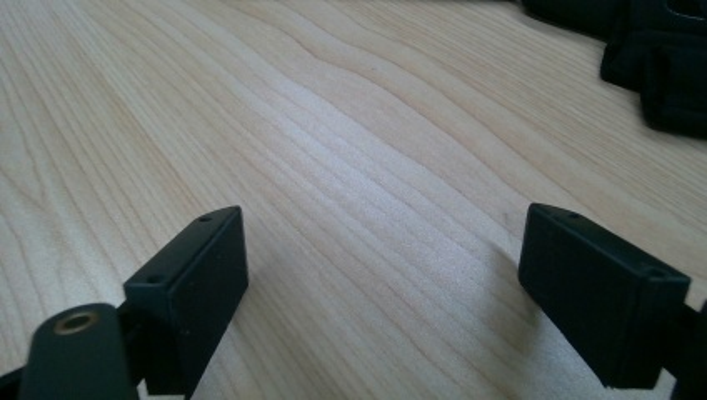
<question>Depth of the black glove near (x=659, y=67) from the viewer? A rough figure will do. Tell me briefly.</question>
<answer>The black glove near (x=659, y=67) sits about 0.12 meters away.</answer>
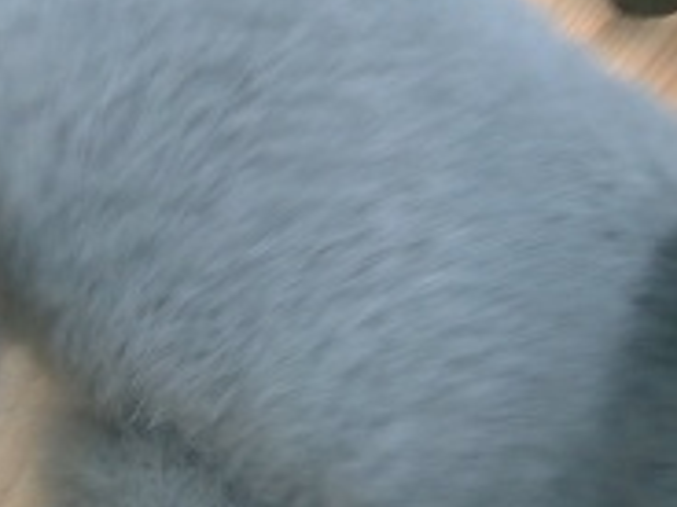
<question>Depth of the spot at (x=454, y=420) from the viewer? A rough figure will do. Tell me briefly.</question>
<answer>The spot at (x=454, y=420) sits about 0.09 meters away.</answer>
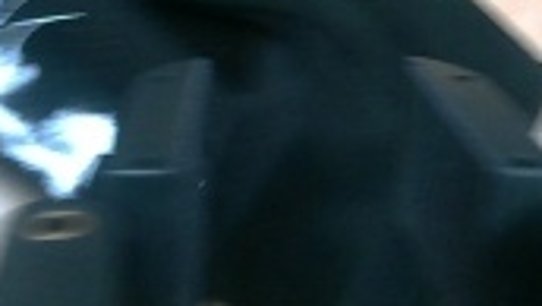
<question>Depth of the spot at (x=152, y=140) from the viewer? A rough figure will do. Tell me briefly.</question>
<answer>The spot at (x=152, y=140) sits about 0.08 meters away.</answer>
